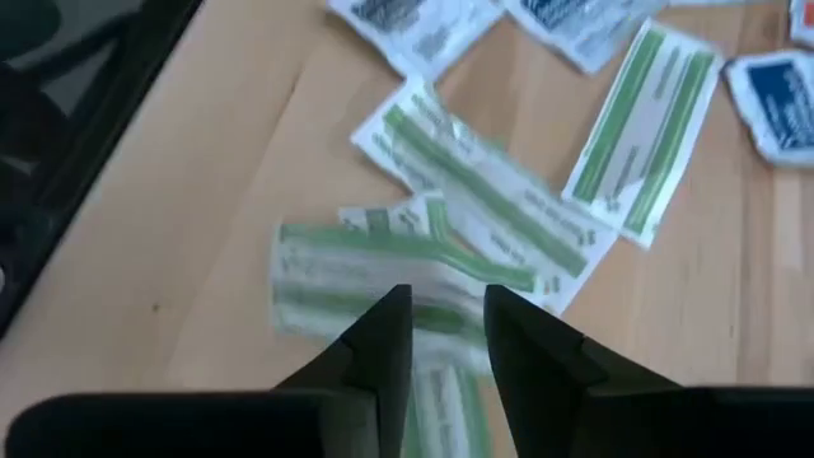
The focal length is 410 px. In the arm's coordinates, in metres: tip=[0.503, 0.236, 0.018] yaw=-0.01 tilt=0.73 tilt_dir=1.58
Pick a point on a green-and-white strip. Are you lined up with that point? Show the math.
Green-and-white strip: at (369, 275)
Where the gripper would land if lowered vertically: (450, 309)
Error right in the picture ≈ -0.025 m
Error up in the picture ≈ 0.011 m
Picture right, in the arm's axes = (cos(yaw), sin(yaw)) = (cos(-0.01), sin(-0.01)) = (1.000, -0.010)
Picture up, in the arm's axes = (-sin(yaw), cos(yaw)) = (0.010, 1.000)
Move = error right * picture right + error up * picture up = -0.025 * (1.000, -0.010) + 0.011 * (0.010, 1.000) = (-0.025, 0.011) m
New position = tip + move = (0.503, 0.236) + (-0.025, 0.011) = (0.478, 0.247) m
Distance to move = sqrt((-0.025)^2 + 0.011^2) = 0.027 m
Lined up (within 0.02 m)? 0.027 >= 0.02, so no
